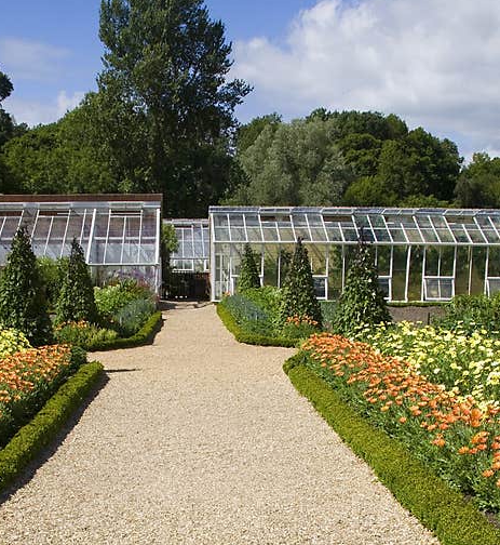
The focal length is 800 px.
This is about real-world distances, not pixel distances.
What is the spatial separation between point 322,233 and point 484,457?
2240 cm

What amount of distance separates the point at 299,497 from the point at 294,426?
8.93ft

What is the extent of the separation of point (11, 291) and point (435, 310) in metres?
15.2

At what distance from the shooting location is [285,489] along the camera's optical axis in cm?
743

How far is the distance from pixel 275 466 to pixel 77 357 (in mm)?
6640

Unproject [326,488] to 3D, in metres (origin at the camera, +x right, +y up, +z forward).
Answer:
(0.73, -2.04, 7.47)

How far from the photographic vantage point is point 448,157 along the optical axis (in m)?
63.6

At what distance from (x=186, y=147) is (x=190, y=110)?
6.85ft

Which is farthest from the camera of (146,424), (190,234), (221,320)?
(190,234)

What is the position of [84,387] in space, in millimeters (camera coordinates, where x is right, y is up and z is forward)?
(-2526, -1755, 11982)

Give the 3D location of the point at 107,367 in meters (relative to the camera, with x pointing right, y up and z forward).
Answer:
(-2.71, -1.79, 14.95)

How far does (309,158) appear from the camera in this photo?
154ft

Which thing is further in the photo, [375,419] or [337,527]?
[375,419]

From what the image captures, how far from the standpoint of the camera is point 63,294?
1849 centimetres

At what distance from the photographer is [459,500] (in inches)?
250

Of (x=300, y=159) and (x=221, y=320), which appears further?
(x=300, y=159)

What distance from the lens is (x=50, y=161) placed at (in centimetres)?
4874

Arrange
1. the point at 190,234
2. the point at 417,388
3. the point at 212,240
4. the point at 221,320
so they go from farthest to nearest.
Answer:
1. the point at 190,234
2. the point at 212,240
3. the point at 221,320
4. the point at 417,388

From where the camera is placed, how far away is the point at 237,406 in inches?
440

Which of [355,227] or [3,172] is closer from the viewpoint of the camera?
[355,227]

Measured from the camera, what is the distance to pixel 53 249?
88.7ft

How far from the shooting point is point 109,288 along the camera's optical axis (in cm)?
2449

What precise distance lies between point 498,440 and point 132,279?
834 inches
